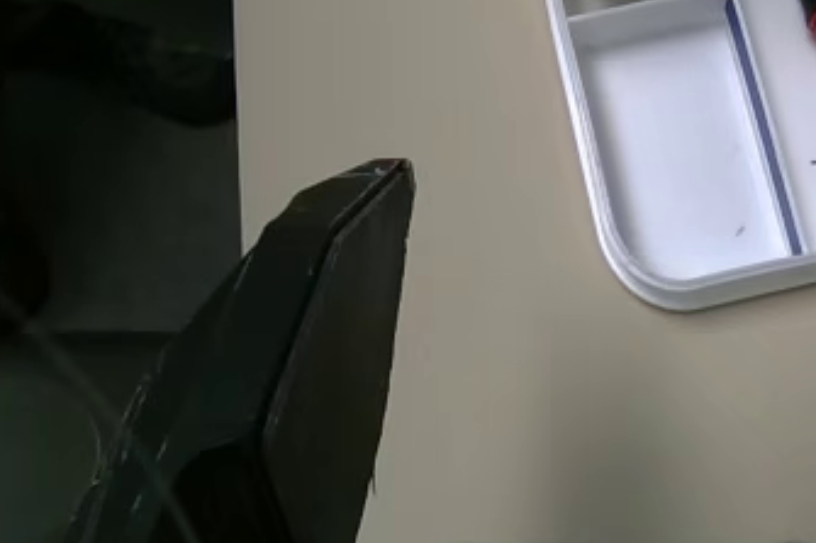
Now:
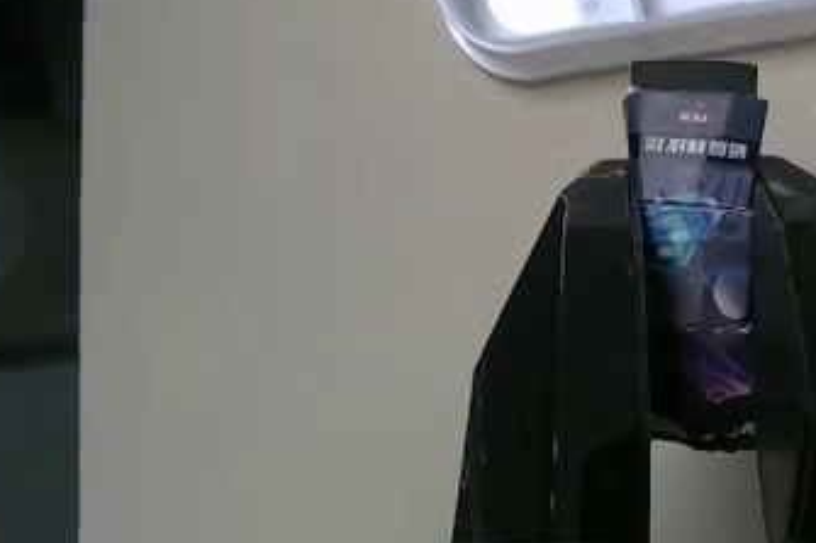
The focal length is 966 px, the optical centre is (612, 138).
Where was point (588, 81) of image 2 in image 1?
[746, 307]
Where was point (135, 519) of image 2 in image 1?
out of view
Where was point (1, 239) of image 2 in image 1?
[74, 468]
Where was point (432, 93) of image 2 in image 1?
[595, 329]
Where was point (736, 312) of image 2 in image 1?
out of view
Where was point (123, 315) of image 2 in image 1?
out of view
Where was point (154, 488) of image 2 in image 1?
out of view
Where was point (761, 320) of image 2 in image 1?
on the gripper
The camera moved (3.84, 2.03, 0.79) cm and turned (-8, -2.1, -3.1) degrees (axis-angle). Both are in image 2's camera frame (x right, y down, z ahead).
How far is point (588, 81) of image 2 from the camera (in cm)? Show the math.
Same point in image 1: (746, 307)
Lens distortion: small
Corrected for the turn = (746, 307) rotated by (8, 2.1, 3.1) degrees = (774, 179)
Parallax in x = 774 − 588 = 186 px
Pixels from centre = 774 − 612 = 162 px
Depth = (focal length × move right − pixels from centre × move ahead) / parallax = (966 × 3.84 − 162 × 0.79) / 186 = (3709.44 − 127.98) / 186 = 3581.46 / 186 = 19.3 cm
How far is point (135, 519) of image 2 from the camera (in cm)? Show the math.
Same point in image 1: out of view, so can't triangulate
Depth ≈ 17.9 cm
